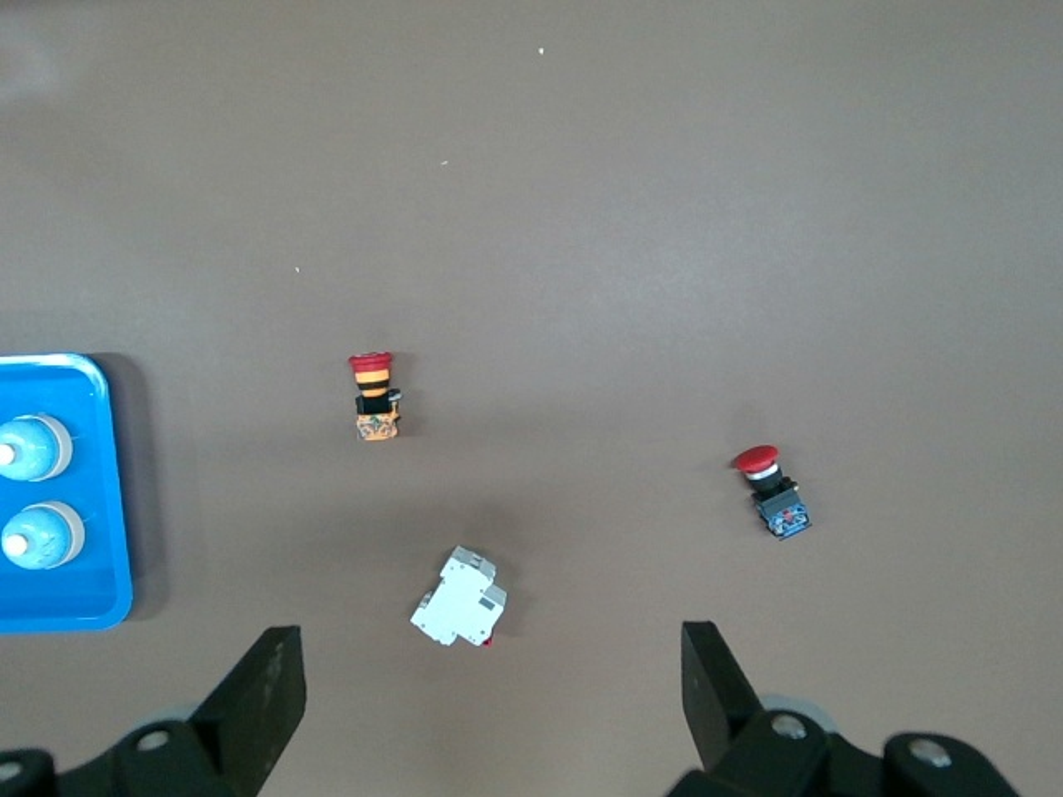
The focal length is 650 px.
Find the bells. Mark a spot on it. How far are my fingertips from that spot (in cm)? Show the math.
Where the fingertips would meet: at (492, 635), depth ≈ 16.4 cm
Bells: at (30, 445), depth ≈ 58.8 cm
Ahead = object depth − fingertip depth = 58.8 − 16.4 = 42.4 cm
Right of the fingertips ≈ -45.5 cm
Down from the fingertips ≈ -1.8 cm
Total distance = √(ahead² + right² + down²) = √(42.4² + (-45.5)² + (-1.8)²) = 62.2 cm
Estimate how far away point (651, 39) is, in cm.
55.3
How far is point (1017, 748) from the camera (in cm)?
60.3
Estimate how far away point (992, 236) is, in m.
0.554
